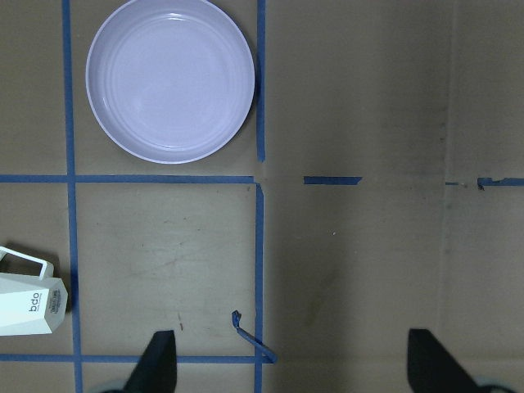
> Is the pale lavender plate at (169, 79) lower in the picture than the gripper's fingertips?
No.
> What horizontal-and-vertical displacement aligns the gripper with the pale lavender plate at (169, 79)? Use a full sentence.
Before approaching the pale lavender plate at (169, 79), the arm must first move 12.9 cm left and 17.0 cm up.
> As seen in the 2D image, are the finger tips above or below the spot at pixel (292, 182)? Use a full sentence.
The finger tips appear below the spot at pixel (292, 182) in the 2D image.
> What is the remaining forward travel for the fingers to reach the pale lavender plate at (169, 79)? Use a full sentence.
In the pointing direction, the distance still to close between the jaws and the pale lavender plate at (169, 79) is 32.6 cm.
